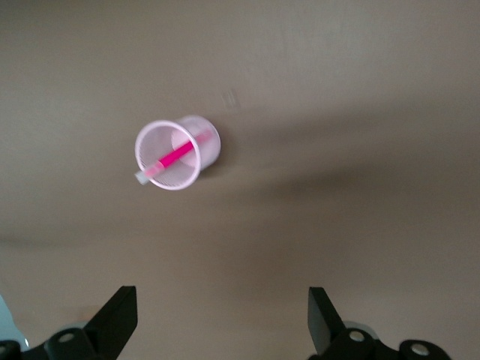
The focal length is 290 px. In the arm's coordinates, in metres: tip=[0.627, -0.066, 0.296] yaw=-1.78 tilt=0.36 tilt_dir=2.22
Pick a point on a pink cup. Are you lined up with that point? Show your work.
Pink cup: at (206, 146)
Going straight down, the gripper lands at: (282, 156)
Offset right in the picture ≈ -0.096 m
Offset up in the picture ≈ 0.026 m
Picture right, in the arm's axes = (cos(yaw), sin(yaw)) = (cos(-1.78), sin(-1.78)) = (-0.208, -0.978)
Picture up, in the arm's axes = (-sin(yaw), cos(yaw)) = (0.978, -0.208)
Move = offset right × picture right + offset up × picture up = -0.096 × (-0.208, -0.978) + 0.026 × (0.978, -0.208) = (0.045, 0.088) m
Goal = tip + move = (0.627, -0.066) + (0.045, 0.088) = (0.672, 0.022) m
Distance to move = √(0.045² + 0.088²) = 0.099 m
Lined up (within 0.02 m)? 0.099 ≥ 0.02, so no
